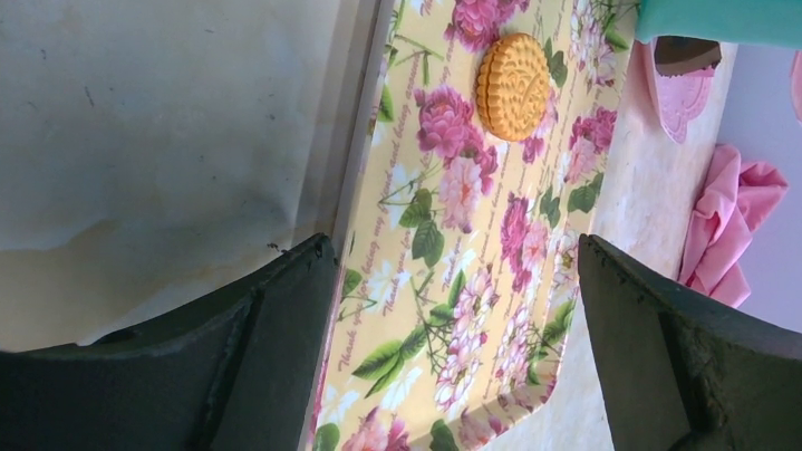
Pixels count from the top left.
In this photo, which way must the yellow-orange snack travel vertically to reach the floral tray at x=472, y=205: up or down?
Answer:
down
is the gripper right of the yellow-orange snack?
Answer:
no
